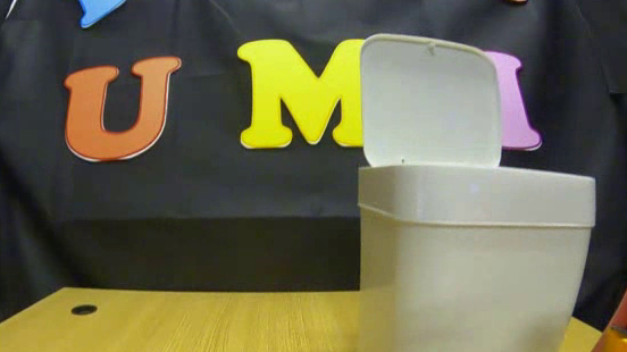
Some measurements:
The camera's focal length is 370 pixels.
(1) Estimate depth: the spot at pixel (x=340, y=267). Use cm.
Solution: 69.1
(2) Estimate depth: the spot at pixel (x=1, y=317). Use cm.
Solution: 58.4
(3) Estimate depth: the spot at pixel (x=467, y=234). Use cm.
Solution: 21.8
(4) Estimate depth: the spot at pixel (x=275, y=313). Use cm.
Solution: 56.9
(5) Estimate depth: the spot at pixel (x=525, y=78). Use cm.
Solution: 79.6
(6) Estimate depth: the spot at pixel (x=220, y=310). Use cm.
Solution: 57.0
